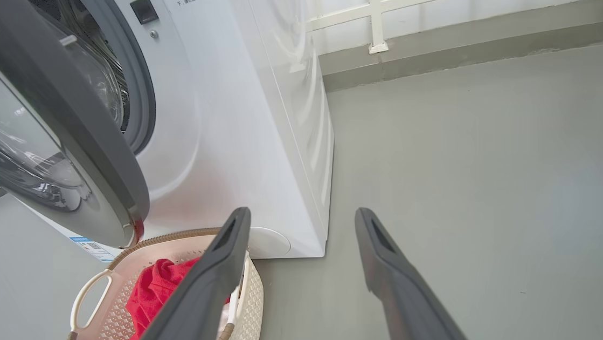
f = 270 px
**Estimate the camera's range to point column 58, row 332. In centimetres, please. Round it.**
56

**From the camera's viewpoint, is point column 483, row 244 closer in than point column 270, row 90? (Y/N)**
N

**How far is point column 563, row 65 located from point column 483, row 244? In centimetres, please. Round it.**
71

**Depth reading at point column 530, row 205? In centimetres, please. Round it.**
49

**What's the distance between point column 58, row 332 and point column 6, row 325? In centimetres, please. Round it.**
21

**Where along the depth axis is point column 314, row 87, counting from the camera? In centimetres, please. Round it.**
60

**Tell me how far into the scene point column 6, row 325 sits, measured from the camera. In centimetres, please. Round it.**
61

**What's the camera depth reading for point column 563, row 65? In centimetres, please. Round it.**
80

